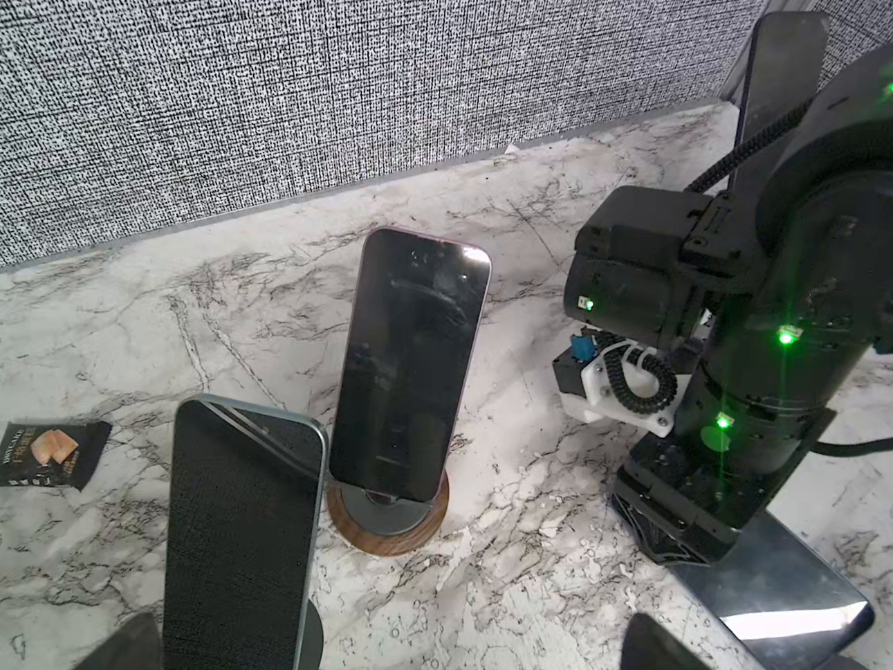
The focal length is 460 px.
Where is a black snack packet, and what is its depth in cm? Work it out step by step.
Position in the image: (47, 454)
Edge pixels: (43, 424), (45, 486)
Span in pixels = sqrt((45 - 43)^2 + (486 - 424)^2) = 62 px
True span: about 4.4 cm
Depth = focal length * true span / span in pixels = 460 * 4.4 / 62 = 32.6 cm
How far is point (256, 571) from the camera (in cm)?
21.8
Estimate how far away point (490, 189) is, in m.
0.533
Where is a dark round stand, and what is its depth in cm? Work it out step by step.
Position in the image: (379, 523)
Edge pixels: (332, 521), (445, 511)
Span in pixels = sqrt((445 - 332)^2 + (521 - 511)^2) = 113 px
True span: about 8.2 cm
Depth = focal length * true span / span in pixels = 460 * 8.2 / 113 = 33.4 cm
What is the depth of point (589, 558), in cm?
33.1
